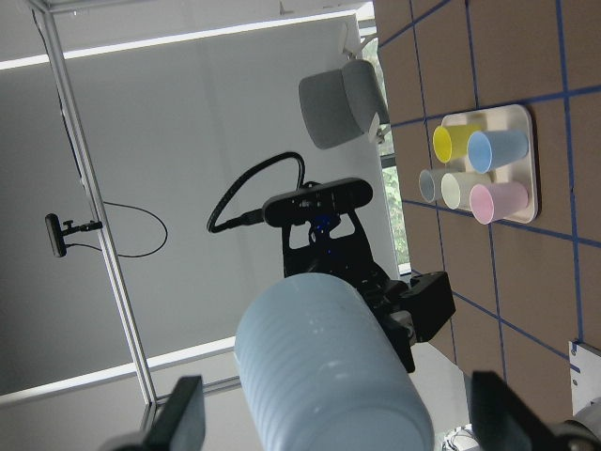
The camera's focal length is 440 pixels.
Ignore everything else; how wide is the cup at column 495, row 201?
a. 67mm
b. 10mm
c. 18mm
d. 35mm
a
